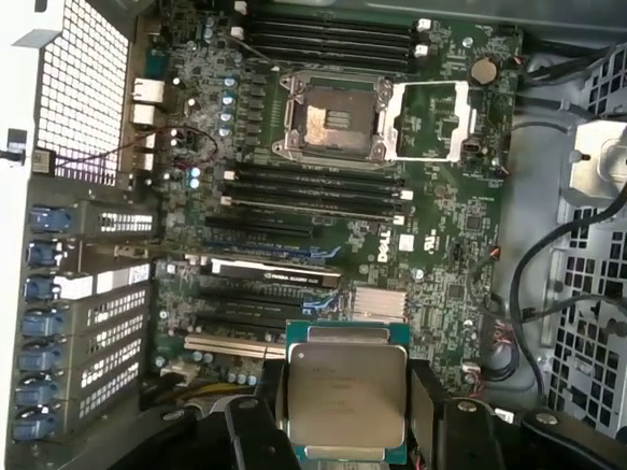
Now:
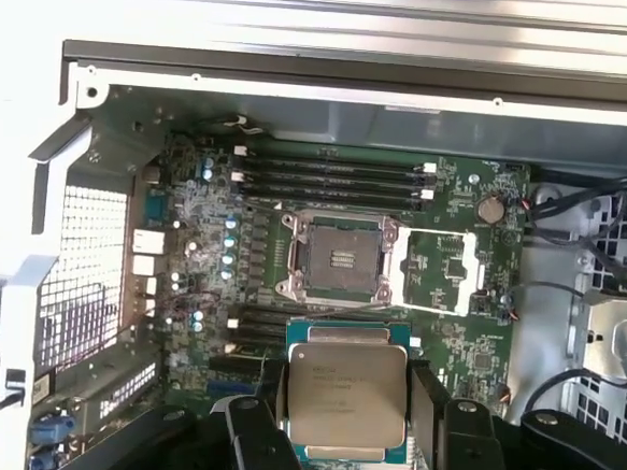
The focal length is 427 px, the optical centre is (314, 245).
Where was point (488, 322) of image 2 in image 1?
[480, 183]
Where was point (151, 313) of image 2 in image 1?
[149, 167]
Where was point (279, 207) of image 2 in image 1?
[276, 68]
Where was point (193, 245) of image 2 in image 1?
[192, 101]
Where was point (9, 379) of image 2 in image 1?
[10, 139]
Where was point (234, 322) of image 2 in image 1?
[231, 174]
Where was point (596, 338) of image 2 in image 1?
[583, 157]
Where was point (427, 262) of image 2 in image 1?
[420, 124]
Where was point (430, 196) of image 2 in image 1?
[424, 53]
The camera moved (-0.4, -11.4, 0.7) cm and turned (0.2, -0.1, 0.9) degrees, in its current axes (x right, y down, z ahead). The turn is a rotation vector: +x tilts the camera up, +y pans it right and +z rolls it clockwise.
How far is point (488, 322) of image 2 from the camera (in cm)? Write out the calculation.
In image 1: (480, 183)
Lens distortion: small
Without the rotation = (480, 183) rotated by (-0.2, 0.1, -0.9) degrees = (480, 182)
Shift in y = 182 − 322 = -140 px
Pixels from centre = 182 − 245 = -63 px
Depth = (focal length × move down − pixels from centre × move ahead) ÷ shift = (427 × (-11.4) − (-63) × 0.7) ÷ (-140) = (-4867.8 − (-44.1)) ÷ (-140) = -4823.7 ÷ (-140) = 34.5 cm
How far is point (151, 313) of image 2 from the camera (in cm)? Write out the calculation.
In image 1: (149, 167)
Lens distortion: small
Without the rotation = (149, 167) rotated by (-0.2, 0.1, -0.9) degrees = (149, 171)
Shift in y = 171 − 313 = -142 px
Pixels from centre = 171 − 245 = -74 px
Depth = (focal length × move down − pixels from centre × move ahead) ÷ shift = (427 × (-11.4) − (-74) × 0.7) ÷ (-142) = (-4867.8 − (-51.8)) ÷ (-142) = -4816 ÷ (-142) = 33.9 cm
